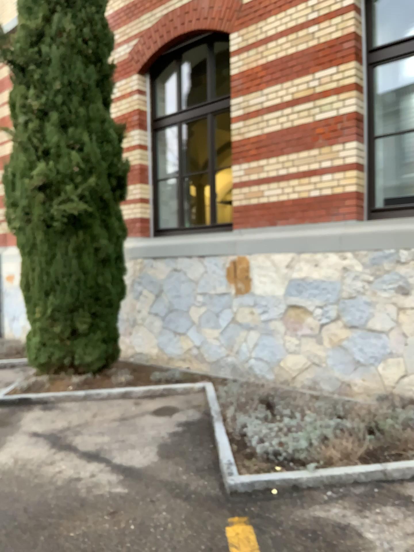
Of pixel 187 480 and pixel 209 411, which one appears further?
pixel 209 411

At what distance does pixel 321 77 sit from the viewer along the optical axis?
15.8 feet

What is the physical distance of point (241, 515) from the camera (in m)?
2.62

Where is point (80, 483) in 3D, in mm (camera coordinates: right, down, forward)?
(-845, 1425, 3129)

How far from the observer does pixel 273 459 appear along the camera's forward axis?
3.14 m

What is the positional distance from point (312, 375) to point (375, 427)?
148 cm

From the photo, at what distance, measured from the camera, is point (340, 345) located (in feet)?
15.2

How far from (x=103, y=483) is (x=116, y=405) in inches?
67.9

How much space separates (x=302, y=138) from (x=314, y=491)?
3505mm

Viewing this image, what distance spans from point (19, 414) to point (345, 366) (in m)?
3.28

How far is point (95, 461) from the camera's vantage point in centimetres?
346

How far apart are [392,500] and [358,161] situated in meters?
3.05

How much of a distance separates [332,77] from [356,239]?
1677mm

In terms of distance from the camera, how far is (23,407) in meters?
4.92

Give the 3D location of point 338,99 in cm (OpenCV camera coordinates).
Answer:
(133, -171, 470)

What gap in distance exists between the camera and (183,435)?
12.7ft

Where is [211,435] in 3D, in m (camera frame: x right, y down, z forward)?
(0.04, 1.36, 3.85)

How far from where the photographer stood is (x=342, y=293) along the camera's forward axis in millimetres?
4605

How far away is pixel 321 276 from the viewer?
4.75 m
